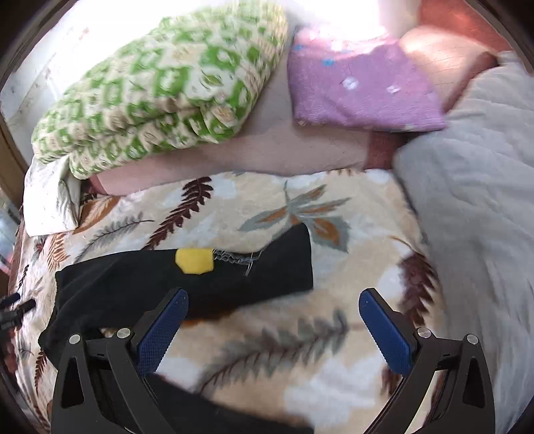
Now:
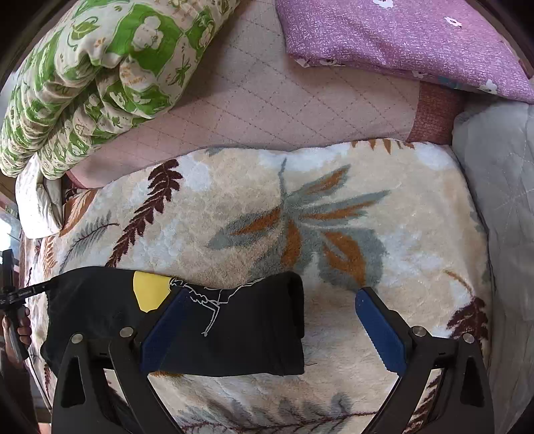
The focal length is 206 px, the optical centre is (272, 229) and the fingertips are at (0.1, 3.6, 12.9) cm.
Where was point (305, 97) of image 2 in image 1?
[300, 143]
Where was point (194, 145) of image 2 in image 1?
[222, 169]
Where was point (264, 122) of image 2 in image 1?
[275, 156]
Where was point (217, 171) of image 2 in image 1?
[241, 185]
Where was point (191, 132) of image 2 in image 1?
[223, 159]
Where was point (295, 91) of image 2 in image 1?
[294, 139]
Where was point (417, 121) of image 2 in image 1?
[367, 156]
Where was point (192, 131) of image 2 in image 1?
[224, 158]
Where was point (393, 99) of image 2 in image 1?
[351, 143]
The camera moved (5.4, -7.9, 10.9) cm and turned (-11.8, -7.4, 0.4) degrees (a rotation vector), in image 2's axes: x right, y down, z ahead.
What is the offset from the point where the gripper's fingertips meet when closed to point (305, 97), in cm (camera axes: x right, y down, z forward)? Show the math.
Match in image 1: (300, 143)
Lens distortion: large, but it has little effect on this depth
With the camera's turn undone = (300, 143) rotated by (11.8, 7.4, -0.4) degrees = (332, 84)
Disparity in x = 332 − 305 = 27 px
Pixels from centre = 332 − 272 = 60 px
Depth = (focal length × move right − pixels from centre × move ahead) ÷ disparity = (206 × 5.4 − 60 × 10.9) ÷ 27 = (1112.4 − 654) ÷ 27 = 458.4 ÷ 27 = 17.0 cm
Right of the camera ≈ 3.2 cm
Down from the camera ≈ -13.0 cm
Offset = (right, down, depth) − fingertips = (3.2, -13.0, 17.0) − (0.1, 3.6, 12.9) = (3.1, -16.6, 4.1) cm
Between the fingers? no
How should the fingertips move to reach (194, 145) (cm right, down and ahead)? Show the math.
Match in image 1: (222, 169)
Lens distortion: too large to triangulate
Estimated depth ≈ 23.4 cm
Right of the camera ≈ -10.0 cm
Down from the camera ≈ -10.8 cm
Offset = (right, down, depth) − fingertips = (-10.0, -10.8, 23.4) − (0.1, 3.6, 12.9) = (-10.1, -14.4, 10.5) cm
Between the fingers? no
